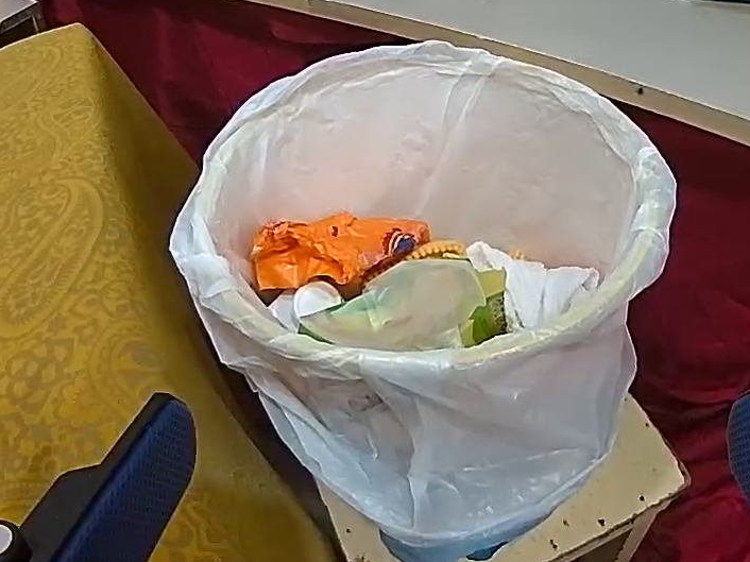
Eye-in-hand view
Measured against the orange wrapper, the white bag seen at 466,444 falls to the right in the image.
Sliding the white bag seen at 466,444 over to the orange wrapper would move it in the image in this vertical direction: up.
